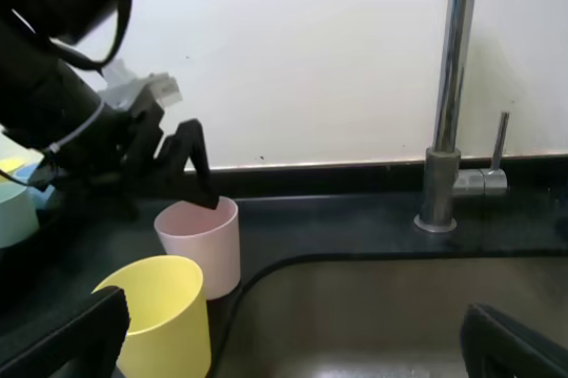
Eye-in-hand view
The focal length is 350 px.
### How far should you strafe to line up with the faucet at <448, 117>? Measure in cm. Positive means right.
16.2

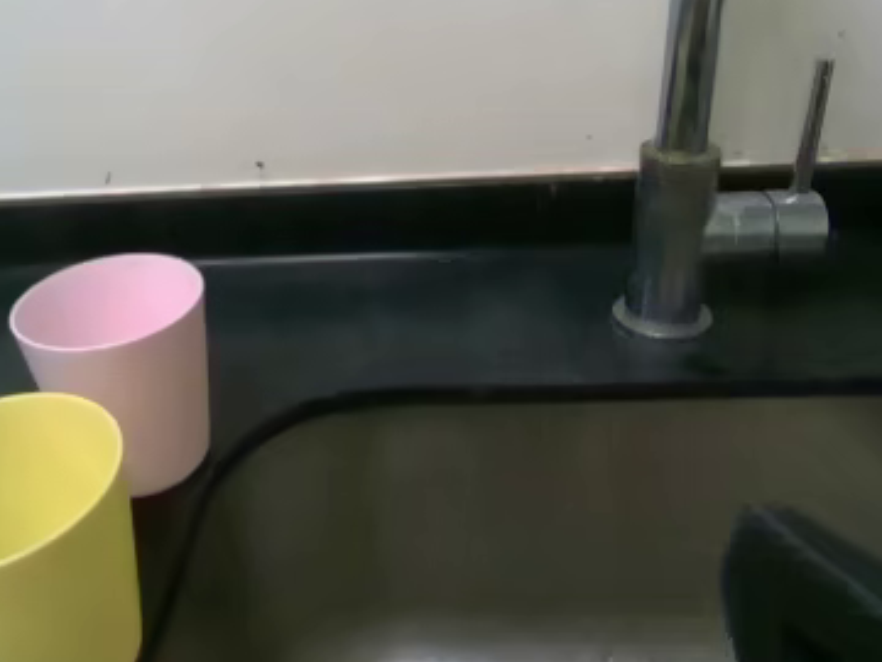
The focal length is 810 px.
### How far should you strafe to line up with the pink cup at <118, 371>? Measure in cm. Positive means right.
-8.2

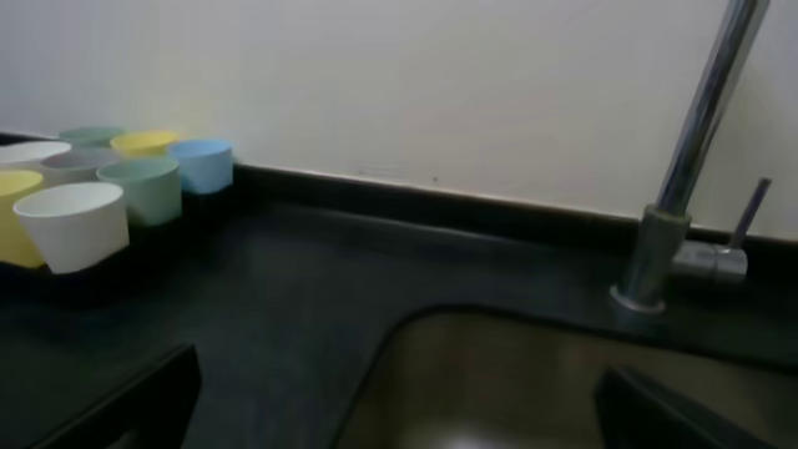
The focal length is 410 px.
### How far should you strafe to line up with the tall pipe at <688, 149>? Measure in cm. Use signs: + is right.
23.8

